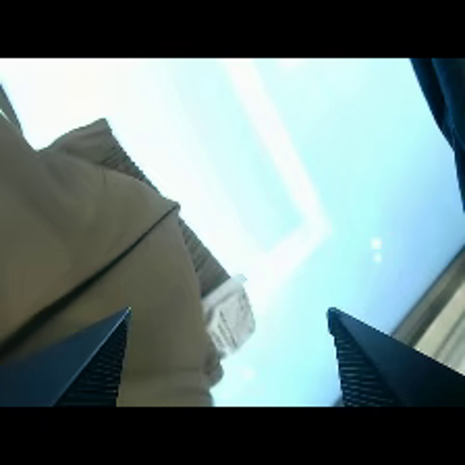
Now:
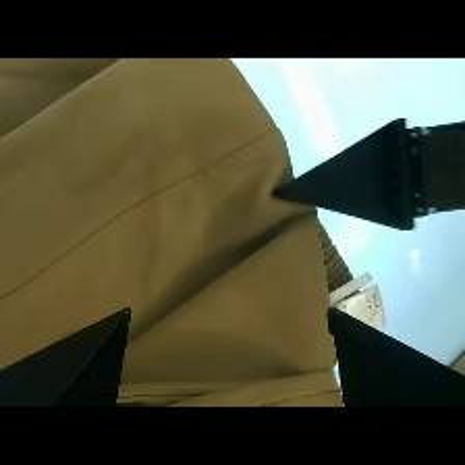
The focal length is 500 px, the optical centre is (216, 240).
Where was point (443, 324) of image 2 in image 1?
[352, 314]
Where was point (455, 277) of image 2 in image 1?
[361, 265]
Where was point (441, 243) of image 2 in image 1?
[342, 233]
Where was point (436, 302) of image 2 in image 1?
[343, 291]
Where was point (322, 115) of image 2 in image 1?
[197, 113]
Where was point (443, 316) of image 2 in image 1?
[351, 305]
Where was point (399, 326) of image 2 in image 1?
[305, 320]
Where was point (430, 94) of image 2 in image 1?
[315, 85]
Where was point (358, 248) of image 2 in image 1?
[251, 245]
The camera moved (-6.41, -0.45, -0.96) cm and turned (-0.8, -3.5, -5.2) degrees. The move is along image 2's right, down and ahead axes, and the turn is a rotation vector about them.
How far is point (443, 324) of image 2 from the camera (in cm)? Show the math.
Same point in image 1: (352, 314)
Lens distortion: small
Without the rotation = (352, 314) rotated by (0.8, 3.5, 5.2) degrees = (378, 322)
Shift in x = 378 − 443 = -65 px
Pixels from centre = 378 − 216 = 162 px
Depth = (focal length × move right − pixels from centre × move ahead) ÷ shift = (500 × (-6.41) − 162 × (-0.96)) ÷ (-65) = (-3205 − (-155.52)) ÷ (-65) = -3049.48 ÷ (-65) = 46.9 cm
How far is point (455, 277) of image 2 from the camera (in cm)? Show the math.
Same point in image 1: (361, 265)
Lens distortion: small
Without the rotation = (361, 265) rotated by (0.8, 3.5, 5.2) degrees = (392, 273)
Shift in x = 392 − 455 = -63 px
Pixels from centre = 392 − 216 = 176 px
Depth = (focal length × move right − pixels from centre × move ahead) ÷ shift = (500 × (-6.41) − 176 × (-0.96)) ÷ (-63) = (-3205 − (-168.96)) ÷ (-63) = -3036.04 ÷ (-63) = 48.2 cm
